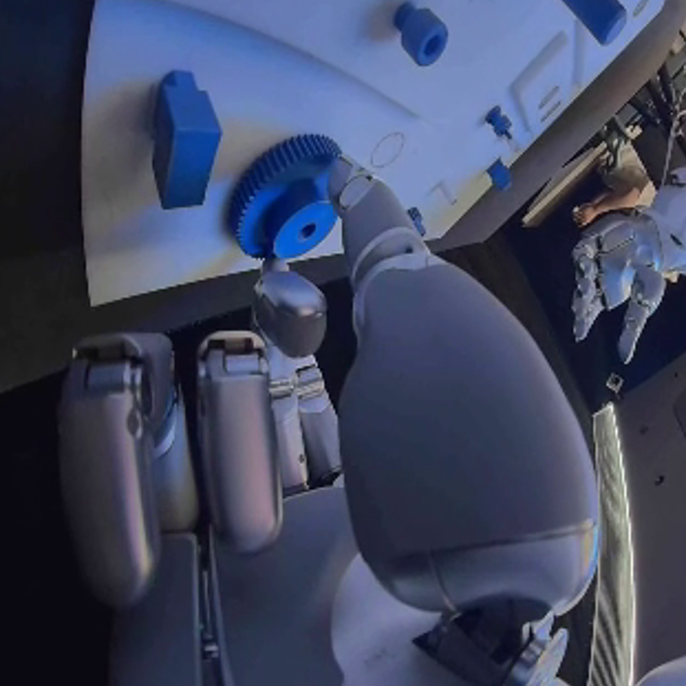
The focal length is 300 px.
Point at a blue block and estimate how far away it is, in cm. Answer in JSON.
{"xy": [184, 137], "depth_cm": 5.7}
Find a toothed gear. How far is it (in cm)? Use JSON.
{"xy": [285, 204], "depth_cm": 12.1}
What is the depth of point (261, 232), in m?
0.129
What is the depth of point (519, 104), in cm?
19.5
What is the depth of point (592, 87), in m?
0.260
